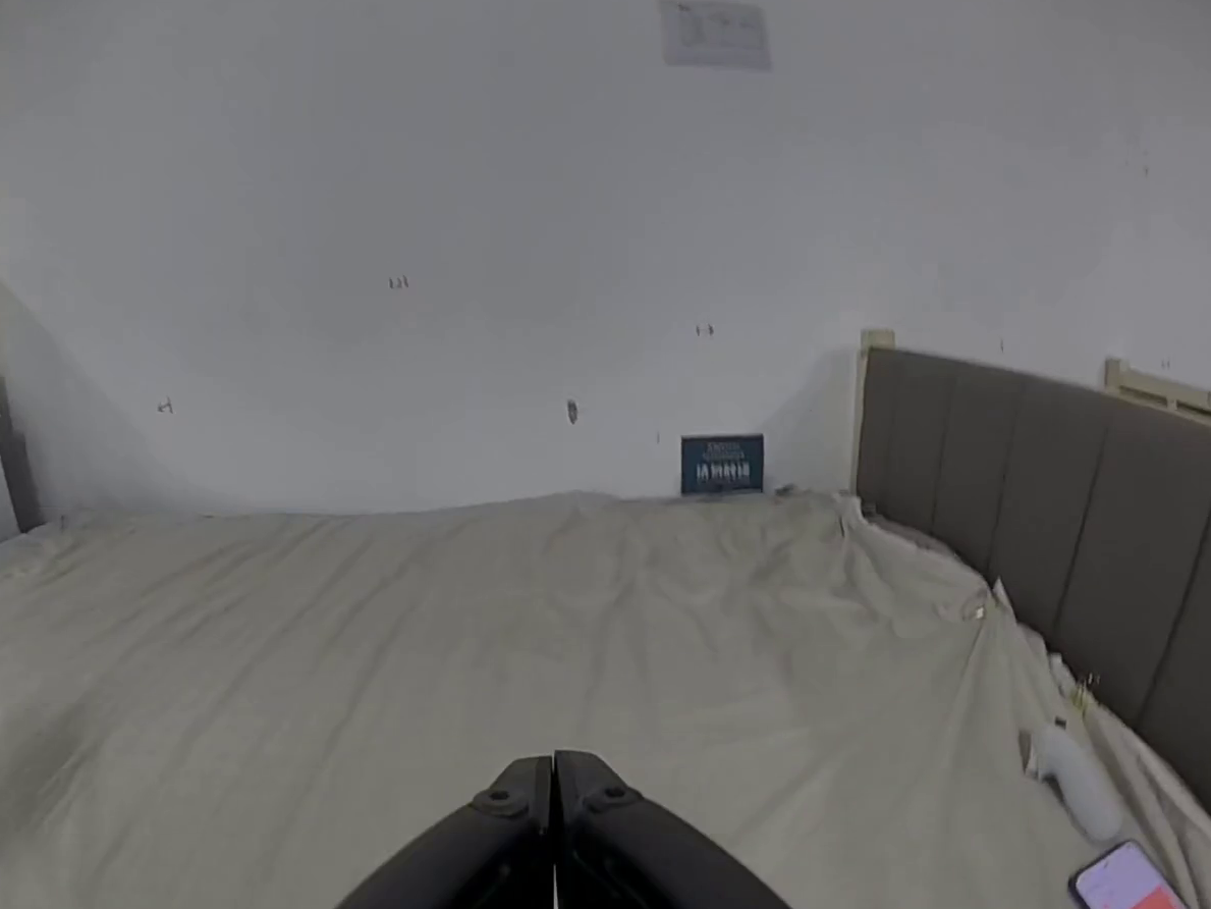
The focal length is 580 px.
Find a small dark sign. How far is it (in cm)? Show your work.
Pixel: (709, 461)
Opposite edges: (681, 466), (763, 463)
Apparent span = sqrt((763 - 681)**2 + (466 - 463)**2) = 82 px
Real span ~ 17.7 cm
Depth = focal length * real span / apparent span = 580 * 17.7 / 82 = 125.2 cm
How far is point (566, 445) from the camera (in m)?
1.18
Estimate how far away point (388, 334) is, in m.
1.12
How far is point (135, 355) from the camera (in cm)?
113.2
